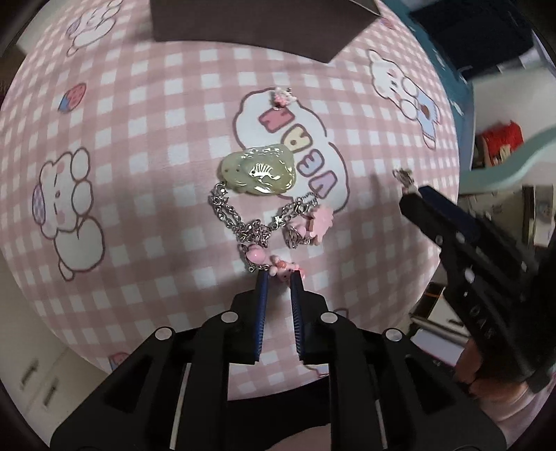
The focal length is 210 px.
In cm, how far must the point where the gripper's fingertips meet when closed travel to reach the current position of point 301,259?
1.9

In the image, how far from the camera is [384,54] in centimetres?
15.9

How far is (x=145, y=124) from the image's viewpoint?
97mm

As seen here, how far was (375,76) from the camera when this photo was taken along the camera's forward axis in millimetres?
153

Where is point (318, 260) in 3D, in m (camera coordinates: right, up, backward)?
(0.027, -0.025, -0.139)

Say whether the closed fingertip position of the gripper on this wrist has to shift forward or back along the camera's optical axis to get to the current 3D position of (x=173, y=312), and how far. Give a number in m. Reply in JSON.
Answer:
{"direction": "back", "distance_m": 0.022}

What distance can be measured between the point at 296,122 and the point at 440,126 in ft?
0.709

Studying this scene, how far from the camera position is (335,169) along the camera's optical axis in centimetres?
14.0

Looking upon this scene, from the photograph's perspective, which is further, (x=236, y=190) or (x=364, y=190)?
(x=364, y=190)

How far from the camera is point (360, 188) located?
148 mm

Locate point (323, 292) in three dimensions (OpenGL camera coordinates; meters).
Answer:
(0.032, -0.049, -0.142)

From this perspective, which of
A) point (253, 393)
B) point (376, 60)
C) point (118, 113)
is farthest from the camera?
point (376, 60)

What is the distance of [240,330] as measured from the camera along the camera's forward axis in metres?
0.072

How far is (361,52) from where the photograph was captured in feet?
0.484

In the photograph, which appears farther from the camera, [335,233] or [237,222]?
[335,233]

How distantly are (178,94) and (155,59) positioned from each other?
0.039 meters

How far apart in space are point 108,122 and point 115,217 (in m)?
0.059

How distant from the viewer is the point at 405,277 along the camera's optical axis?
0.570ft

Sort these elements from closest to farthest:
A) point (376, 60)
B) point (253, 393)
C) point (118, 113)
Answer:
1. point (118, 113)
2. point (253, 393)
3. point (376, 60)

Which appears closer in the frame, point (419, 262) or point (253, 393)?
point (253, 393)

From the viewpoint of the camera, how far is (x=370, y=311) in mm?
160

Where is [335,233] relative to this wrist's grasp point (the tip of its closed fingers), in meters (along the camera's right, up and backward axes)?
(0.039, 0.027, -0.012)

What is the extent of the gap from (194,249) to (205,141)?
0.203 ft

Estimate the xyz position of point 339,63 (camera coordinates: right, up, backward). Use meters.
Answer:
(0.052, 0.137, -0.139)

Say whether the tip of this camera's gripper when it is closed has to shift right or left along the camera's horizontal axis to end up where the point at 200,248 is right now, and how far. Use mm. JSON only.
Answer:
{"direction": "left", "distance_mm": 43}

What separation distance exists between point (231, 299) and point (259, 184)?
7.0 centimetres

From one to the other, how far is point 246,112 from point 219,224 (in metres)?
0.069
